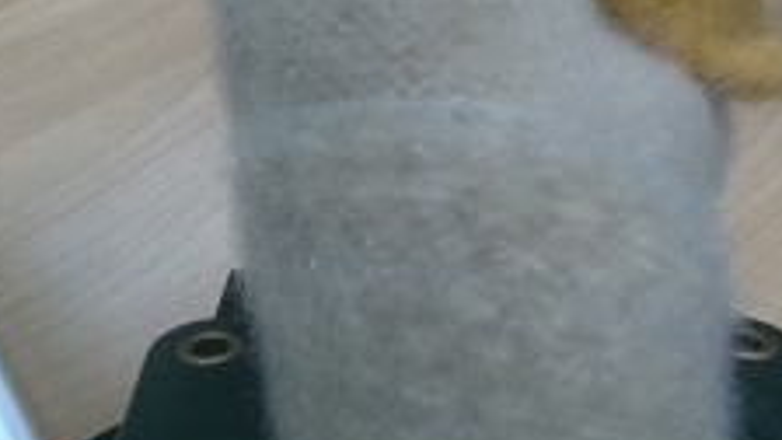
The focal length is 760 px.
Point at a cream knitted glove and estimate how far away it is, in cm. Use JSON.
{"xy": [480, 148], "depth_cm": 6.3}
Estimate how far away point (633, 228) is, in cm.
6.2
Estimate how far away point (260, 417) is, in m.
0.08
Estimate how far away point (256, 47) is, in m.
0.07
